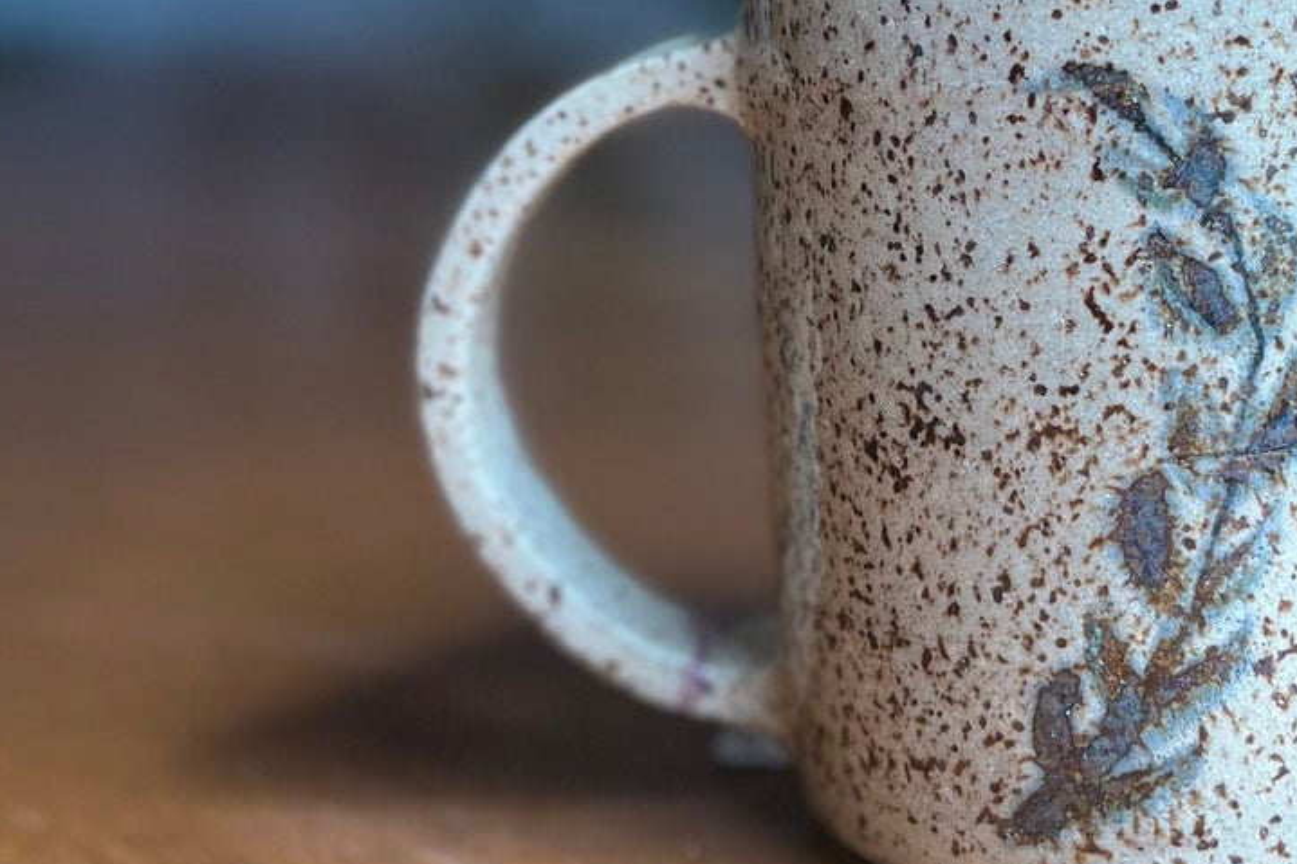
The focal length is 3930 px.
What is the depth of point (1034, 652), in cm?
40.1
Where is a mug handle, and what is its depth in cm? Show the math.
Position in the image: (495, 437)
Endpoints: (536, 118), (605, 680)
Apparent size = √((605 - 536)² + (680 - 118)²) = 566 px
Physical size ≈ 6.3 cm
Depth = focal length × physical size / apparent size = 3930 × 6.3 / 566 = 43.7 cm
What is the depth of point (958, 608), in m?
0.405
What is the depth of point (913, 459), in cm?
40.7
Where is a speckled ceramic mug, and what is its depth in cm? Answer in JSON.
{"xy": [1079, 388], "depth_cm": 39.9}
